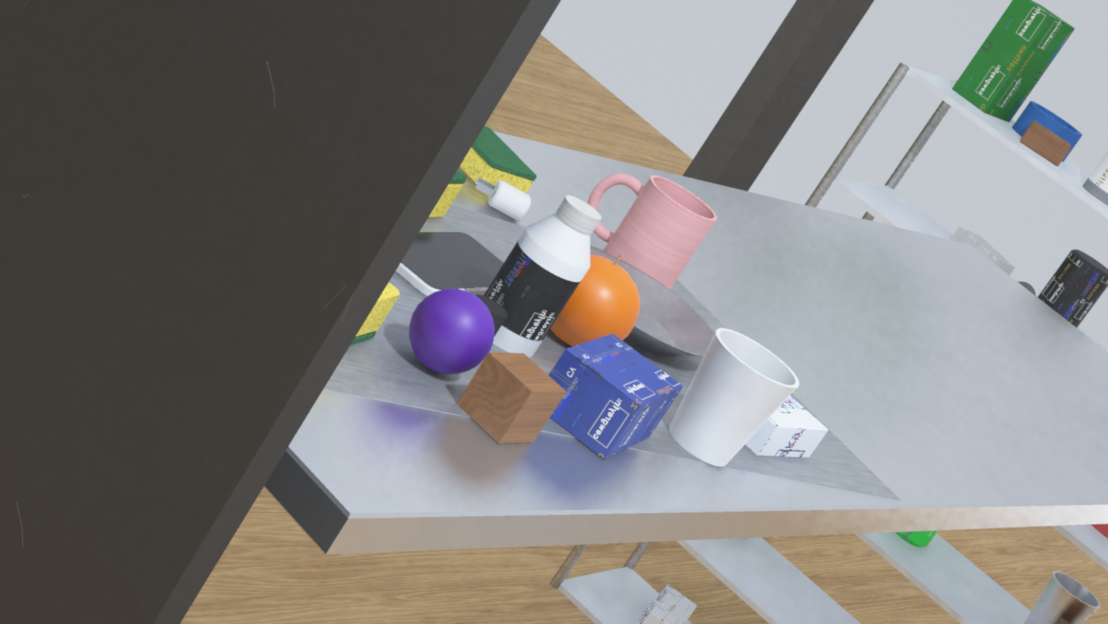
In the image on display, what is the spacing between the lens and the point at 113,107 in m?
1.09

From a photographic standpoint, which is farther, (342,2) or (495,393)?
(495,393)

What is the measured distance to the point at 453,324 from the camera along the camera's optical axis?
1349 millimetres

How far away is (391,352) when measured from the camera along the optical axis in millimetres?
1367

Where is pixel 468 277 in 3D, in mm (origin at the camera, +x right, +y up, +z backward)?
(-64, 26, -1561)

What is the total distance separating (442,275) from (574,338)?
11.1cm

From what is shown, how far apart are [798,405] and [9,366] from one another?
29.03 inches

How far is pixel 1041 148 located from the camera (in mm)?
3047

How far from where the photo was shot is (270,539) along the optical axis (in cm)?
298.2

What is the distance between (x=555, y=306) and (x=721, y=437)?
0.16m

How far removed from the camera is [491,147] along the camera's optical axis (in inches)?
72.52

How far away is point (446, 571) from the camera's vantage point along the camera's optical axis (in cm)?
320.8

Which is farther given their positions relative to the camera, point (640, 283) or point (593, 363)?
point (640, 283)

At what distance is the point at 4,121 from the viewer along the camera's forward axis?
3.735 ft

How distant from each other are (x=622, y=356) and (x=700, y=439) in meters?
0.10

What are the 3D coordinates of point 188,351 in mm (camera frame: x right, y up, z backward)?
(-184, -20, -1047)

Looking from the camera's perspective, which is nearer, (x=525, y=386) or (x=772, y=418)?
(x=525, y=386)
